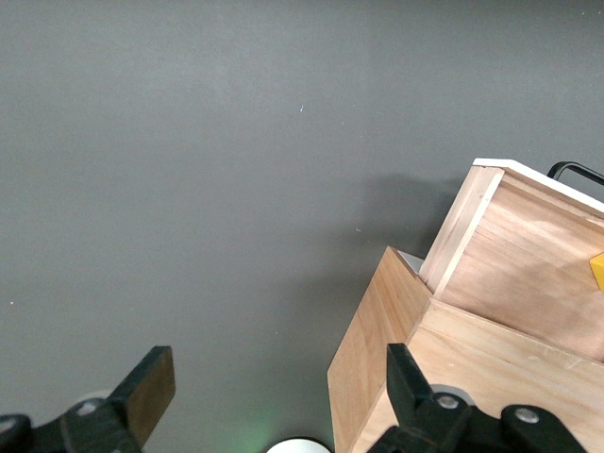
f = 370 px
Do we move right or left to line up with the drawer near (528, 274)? Right
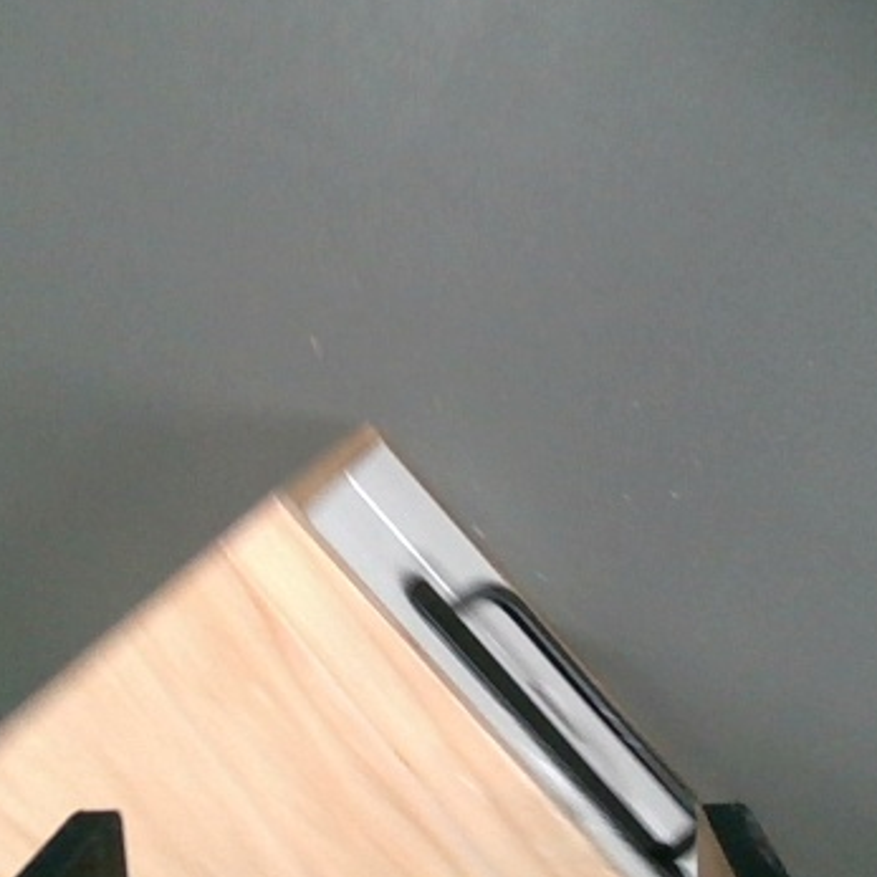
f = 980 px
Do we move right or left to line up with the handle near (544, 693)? Right
